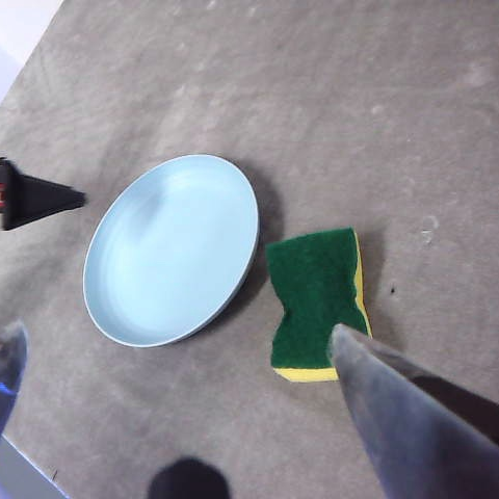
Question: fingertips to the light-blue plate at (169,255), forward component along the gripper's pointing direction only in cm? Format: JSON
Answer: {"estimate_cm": 30.9}

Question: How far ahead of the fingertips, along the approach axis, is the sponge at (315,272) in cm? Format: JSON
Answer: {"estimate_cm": 18.8}

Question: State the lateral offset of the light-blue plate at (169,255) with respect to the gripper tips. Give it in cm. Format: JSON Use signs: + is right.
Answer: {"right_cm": -1.1}

